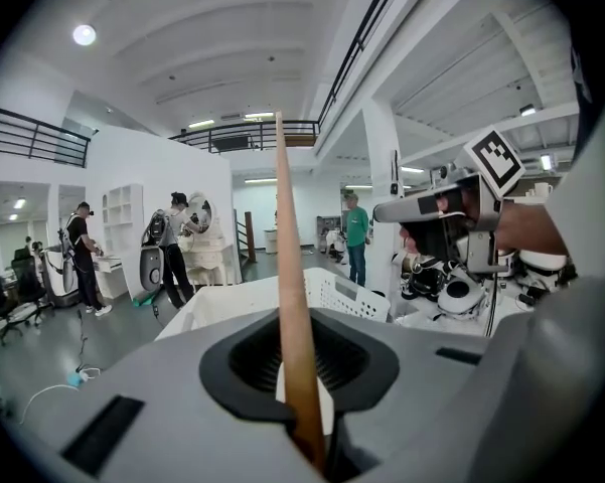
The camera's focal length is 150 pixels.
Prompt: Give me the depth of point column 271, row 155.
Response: 340.4 cm.

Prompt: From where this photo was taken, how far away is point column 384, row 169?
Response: 130.4 cm.

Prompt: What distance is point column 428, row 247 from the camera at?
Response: 17.5 cm.

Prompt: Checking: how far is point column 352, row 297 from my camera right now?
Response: 32.3 cm.

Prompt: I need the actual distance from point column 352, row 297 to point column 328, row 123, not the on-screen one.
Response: 279.8 cm.

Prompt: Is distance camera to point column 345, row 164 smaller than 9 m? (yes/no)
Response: Yes.

